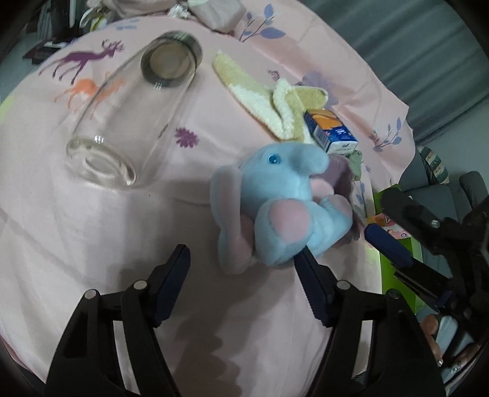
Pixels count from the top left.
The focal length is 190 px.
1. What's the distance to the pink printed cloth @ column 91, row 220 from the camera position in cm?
10 cm
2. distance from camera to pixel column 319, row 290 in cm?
7 cm
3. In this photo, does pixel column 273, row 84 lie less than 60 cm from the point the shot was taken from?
Yes
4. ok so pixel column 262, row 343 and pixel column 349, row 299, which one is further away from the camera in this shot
Pixel column 262, row 343
